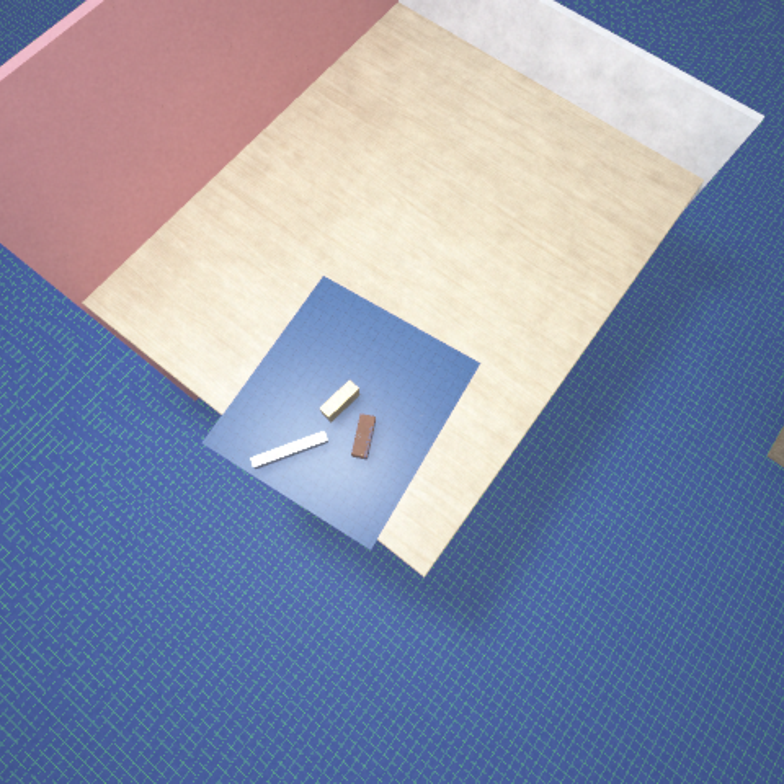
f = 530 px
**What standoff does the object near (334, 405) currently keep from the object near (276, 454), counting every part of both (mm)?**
24 millimetres

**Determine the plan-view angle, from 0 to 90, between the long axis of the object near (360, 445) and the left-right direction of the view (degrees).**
79°

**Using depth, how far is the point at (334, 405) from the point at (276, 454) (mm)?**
145 millimetres

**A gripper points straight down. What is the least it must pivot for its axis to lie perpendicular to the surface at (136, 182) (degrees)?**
90°

